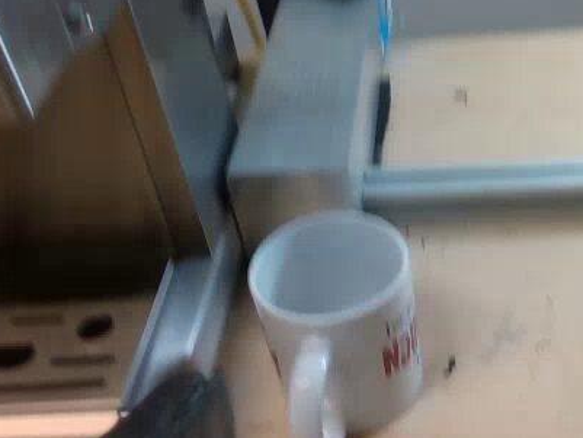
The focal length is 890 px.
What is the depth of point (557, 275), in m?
0.562
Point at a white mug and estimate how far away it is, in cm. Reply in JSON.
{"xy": [343, 332], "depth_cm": 42.6}
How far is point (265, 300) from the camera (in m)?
0.436
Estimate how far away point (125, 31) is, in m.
0.442
